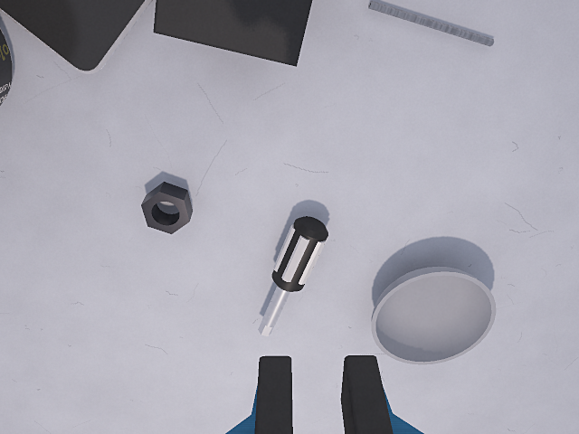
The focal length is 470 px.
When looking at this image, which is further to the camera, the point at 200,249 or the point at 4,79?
the point at 200,249

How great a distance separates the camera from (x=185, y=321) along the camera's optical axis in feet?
1.11

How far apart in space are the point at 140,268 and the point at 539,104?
0.869 ft

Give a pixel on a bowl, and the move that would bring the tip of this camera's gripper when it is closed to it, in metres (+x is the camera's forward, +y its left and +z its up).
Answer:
[432,316], offset (0.208, -0.096, -0.027)

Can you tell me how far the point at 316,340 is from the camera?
0.35 meters

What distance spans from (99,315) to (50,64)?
174mm

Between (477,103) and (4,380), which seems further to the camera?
(4,380)

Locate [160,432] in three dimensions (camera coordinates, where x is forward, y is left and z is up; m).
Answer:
(0.402, 0.111, -0.186)

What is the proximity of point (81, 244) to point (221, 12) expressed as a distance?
189 mm

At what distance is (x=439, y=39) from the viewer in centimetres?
24.3

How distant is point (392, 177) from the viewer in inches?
11.16

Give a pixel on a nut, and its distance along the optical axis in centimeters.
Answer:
(162, 217), 28.6 centimeters

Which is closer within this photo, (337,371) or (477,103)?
(477,103)

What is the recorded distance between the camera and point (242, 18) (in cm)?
18.1

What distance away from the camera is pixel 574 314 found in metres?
0.34

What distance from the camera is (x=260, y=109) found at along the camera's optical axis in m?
0.26

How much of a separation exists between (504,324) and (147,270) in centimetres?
26.2

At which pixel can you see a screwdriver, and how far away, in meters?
(294, 265), 0.285 meters

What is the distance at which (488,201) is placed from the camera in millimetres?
294

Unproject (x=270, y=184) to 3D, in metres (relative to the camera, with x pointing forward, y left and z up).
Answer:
(0.284, 0.012, 0.020)
